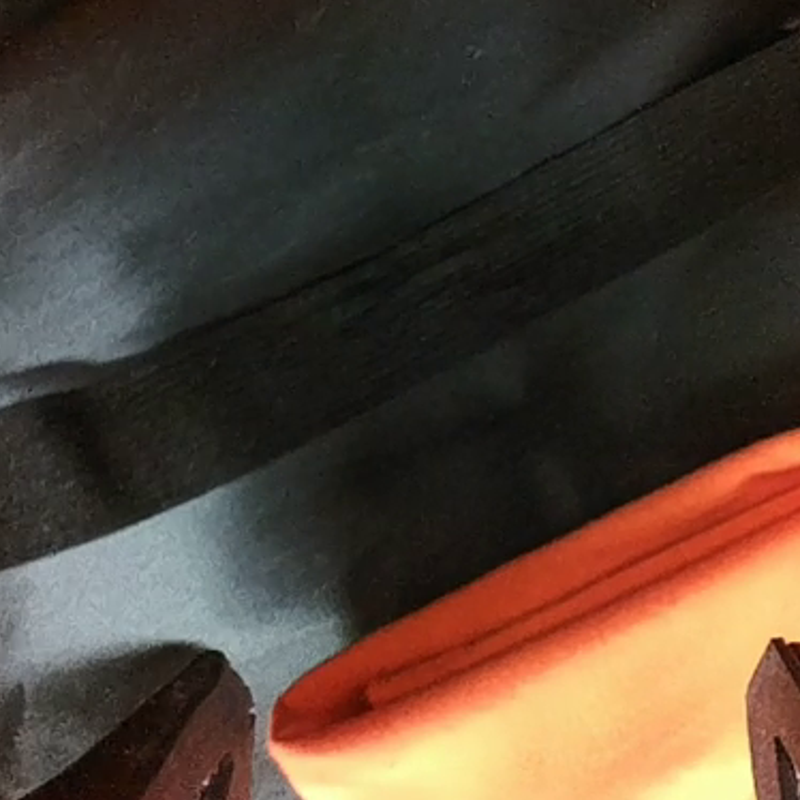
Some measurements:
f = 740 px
Which thirds line could the black elastic strap seen at (x=11, y=486) reach without crossing the centre of the frame: left or right?
=> left
Do you disagree or agree: the gripper isn't to the left of the black elastic strap seen at (x=11, y=486) in the wrist camera image.
=> agree
